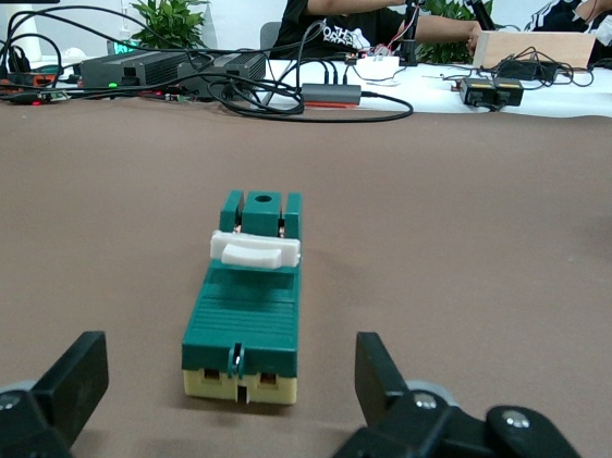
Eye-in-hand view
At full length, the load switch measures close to 0.096 m.
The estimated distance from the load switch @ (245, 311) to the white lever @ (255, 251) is 0.024 m.
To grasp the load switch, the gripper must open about 0.042 m.
